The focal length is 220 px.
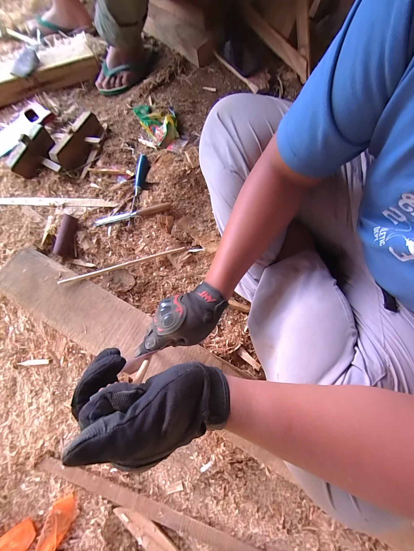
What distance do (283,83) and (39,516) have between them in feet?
4.186

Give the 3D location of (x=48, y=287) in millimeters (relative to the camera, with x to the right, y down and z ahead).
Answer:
(-355, 27, 486)

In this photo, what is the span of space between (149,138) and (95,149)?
165 millimetres

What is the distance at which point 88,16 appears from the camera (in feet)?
2.959

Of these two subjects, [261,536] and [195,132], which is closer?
[261,536]

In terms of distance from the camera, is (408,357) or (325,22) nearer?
(408,357)

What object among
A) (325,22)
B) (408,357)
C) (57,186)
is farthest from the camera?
(325,22)

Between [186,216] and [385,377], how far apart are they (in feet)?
1.749

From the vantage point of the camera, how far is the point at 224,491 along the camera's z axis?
1.430 ft

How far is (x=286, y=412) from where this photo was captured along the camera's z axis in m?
0.218

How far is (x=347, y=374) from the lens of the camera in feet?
0.907

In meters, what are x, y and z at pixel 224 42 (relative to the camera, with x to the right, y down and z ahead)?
(0.058, -0.788, 0.732)

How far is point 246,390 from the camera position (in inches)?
8.93

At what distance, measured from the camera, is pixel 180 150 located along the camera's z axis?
2.078ft

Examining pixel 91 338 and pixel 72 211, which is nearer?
pixel 91 338

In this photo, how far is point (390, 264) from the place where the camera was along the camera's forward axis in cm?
27.4

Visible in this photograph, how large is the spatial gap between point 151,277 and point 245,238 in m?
0.282

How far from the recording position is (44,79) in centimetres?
72.8

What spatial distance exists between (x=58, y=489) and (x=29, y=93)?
110.6 cm

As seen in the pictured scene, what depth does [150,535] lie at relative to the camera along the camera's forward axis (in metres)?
0.417

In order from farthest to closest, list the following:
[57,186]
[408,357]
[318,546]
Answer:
[57,186] > [318,546] > [408,357]

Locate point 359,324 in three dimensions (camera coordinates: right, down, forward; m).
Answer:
(0.238, 0.077, 0.339)

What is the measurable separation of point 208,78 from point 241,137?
0.528m
